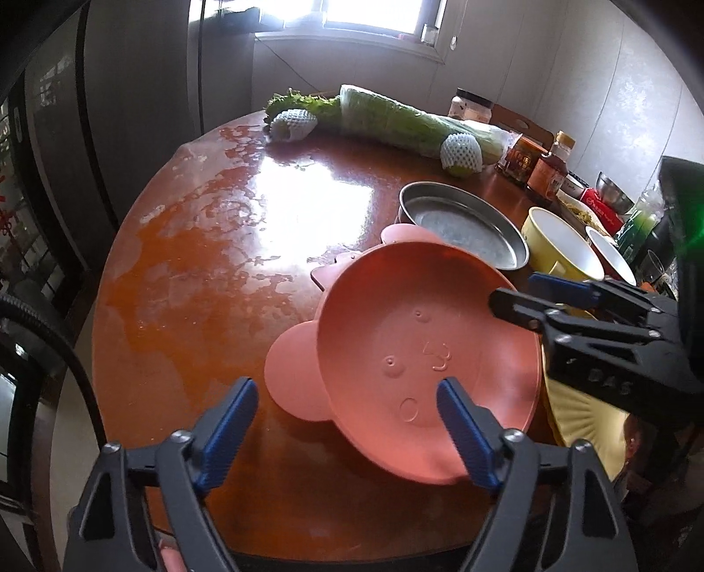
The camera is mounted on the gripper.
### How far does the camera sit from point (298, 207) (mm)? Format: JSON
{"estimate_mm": 231}

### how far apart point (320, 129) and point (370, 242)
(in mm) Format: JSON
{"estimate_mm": 281}

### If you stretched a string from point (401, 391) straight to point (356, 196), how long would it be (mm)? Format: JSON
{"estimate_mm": 200}

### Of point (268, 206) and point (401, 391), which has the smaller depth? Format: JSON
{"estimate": "point (401, 391)"}

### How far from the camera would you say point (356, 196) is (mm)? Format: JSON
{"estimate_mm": 258}

